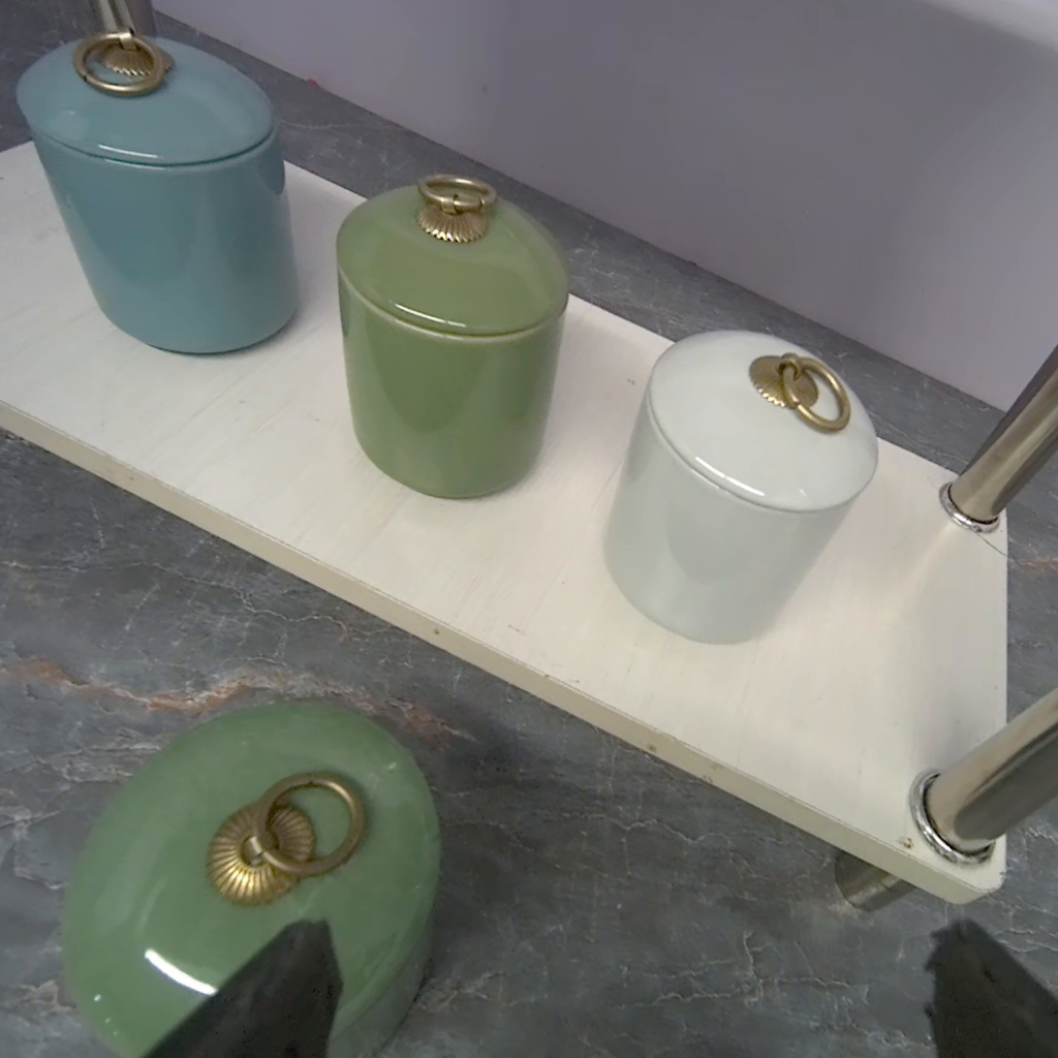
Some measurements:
Query: If the pale blue canister located at (147, 118) were shoved straight away from the green canister located at (449, 269), which way would it slide in the camera's view, left or right?
Result: Left
Query: If the camera were centred on the white tea canister located at (753, 454) and should pan to centre the green canister located at (449, 269), which pan direction would be an error, left or right?
Result: Right
Query: If the photo were flipped horizontally, which side would the pale blue canister located at (147, 118) be on, left or right?
Result: Right
Query: If you stood in front of the camera, facing it, which way, right or left, would you turn your head to look straight at the white tea canister located at (753, 454)?
Result: Left
